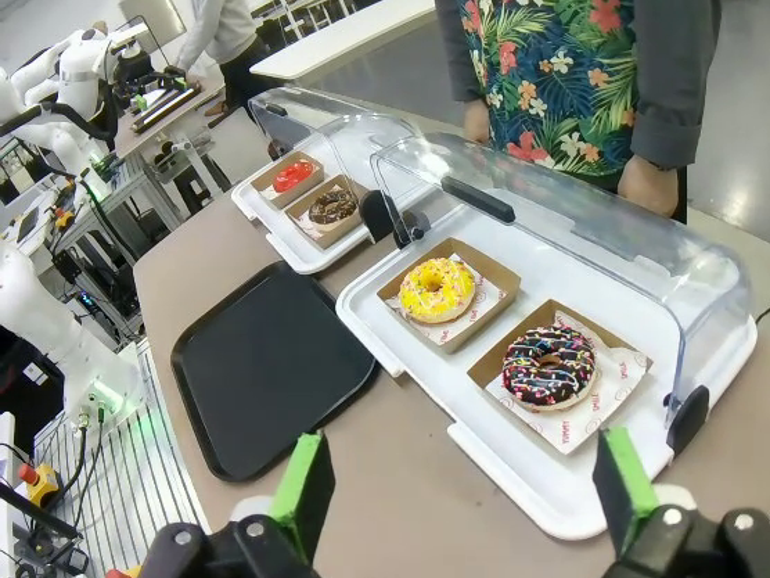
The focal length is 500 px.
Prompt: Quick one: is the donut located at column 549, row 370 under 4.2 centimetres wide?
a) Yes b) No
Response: b)

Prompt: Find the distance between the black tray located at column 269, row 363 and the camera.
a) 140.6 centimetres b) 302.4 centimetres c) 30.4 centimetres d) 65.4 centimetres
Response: d)

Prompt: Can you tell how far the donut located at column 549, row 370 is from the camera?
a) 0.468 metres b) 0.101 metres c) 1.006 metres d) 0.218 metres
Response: a)

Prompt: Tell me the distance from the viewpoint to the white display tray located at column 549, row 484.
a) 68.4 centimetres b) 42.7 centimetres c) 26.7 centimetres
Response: b)

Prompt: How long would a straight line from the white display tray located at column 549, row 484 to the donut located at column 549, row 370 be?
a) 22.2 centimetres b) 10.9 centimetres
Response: b)

